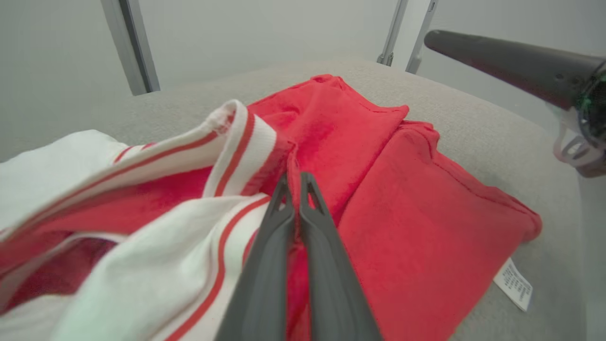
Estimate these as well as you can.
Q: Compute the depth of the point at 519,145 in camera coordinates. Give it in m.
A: Approximately 0.276 m
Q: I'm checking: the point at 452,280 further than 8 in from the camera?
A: No
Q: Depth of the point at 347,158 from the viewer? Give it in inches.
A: Approximately 7.7 in
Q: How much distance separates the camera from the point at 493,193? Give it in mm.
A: Approximately 198 mm
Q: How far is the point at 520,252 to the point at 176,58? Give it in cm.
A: Approximately 69.0 cm
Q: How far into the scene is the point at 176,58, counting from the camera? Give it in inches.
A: Approximately 22.0 in
